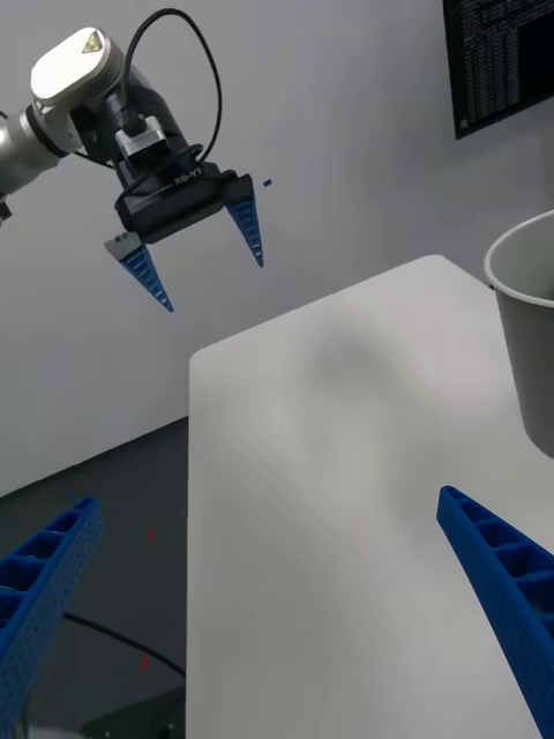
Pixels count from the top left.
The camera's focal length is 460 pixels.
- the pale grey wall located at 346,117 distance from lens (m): 1.60
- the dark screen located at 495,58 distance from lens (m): 1.28
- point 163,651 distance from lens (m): 1.34
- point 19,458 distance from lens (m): 2.08
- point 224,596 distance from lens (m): 0.52
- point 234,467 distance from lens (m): 0.69
